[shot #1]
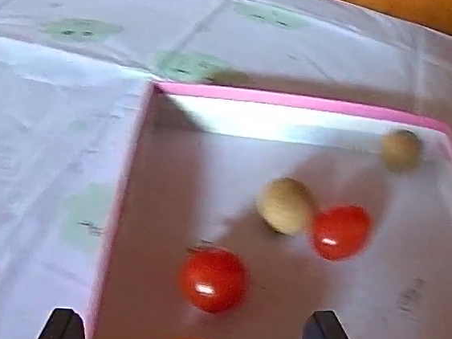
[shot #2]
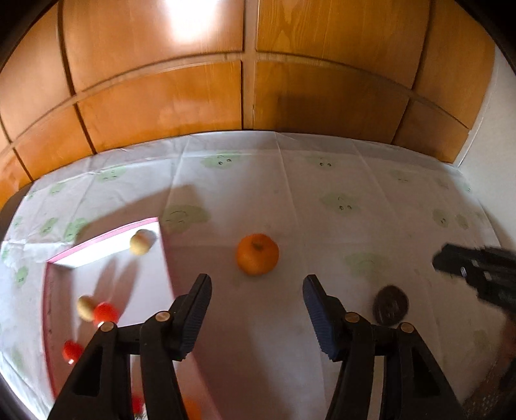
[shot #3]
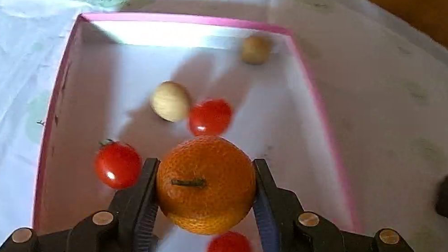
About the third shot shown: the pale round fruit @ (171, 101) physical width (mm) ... 27
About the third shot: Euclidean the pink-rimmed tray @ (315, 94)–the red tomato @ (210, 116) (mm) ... 86
